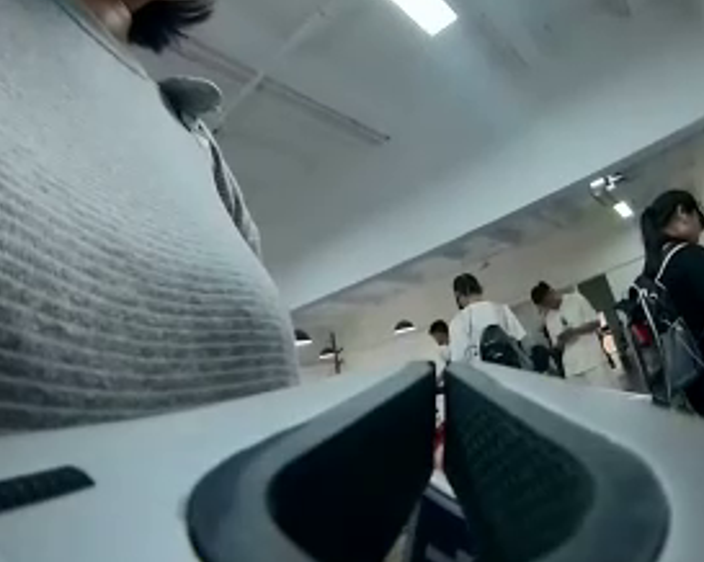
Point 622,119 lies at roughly 80.6 in from the camera.
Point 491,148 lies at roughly 107.6 in from the camera.
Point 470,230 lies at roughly 114.7 in from the camera.
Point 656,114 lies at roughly 74.1 in from the camera.
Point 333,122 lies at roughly 121.3 in from the camera.
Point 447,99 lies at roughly 113.3 in from the camera.
